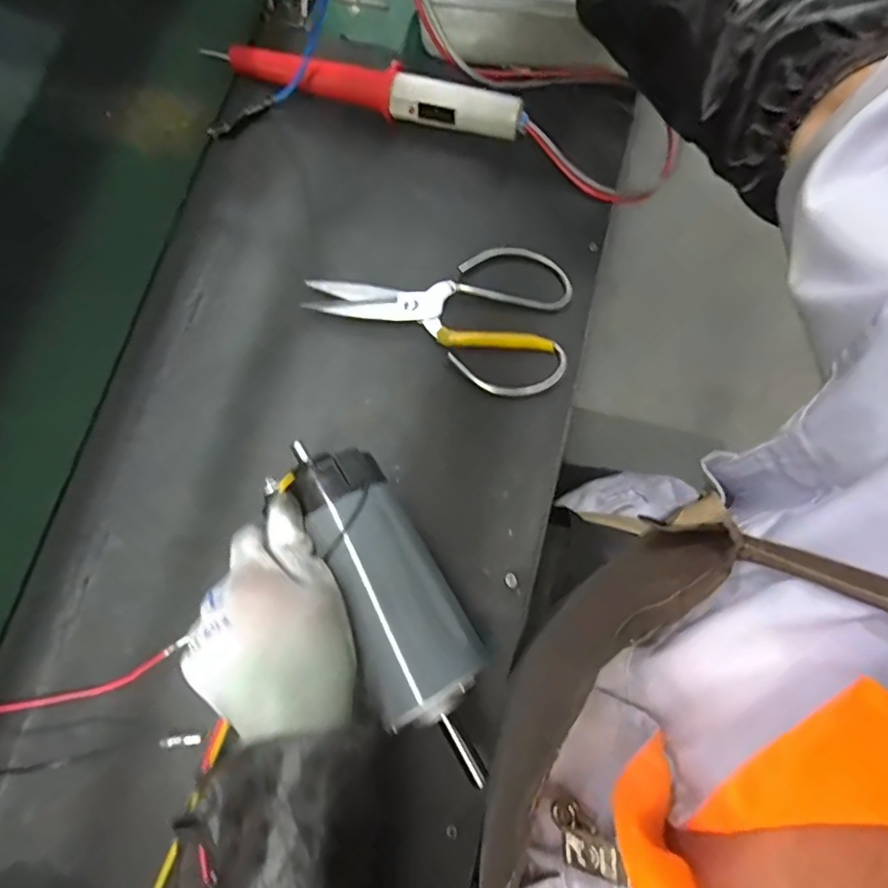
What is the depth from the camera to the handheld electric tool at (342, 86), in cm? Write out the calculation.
Opposite edges: (202, 49), (518, 136)
Actual size parallel to the image plane: about 27.0 cm
Size in the image = sqrt((518 - 202)^2 + (136 - 49)^2) = 328 px
Focal length: about 570 px
Distance = focal length * actual size / size in the image = 570 * 27.0 / 328 = 46.9 cm
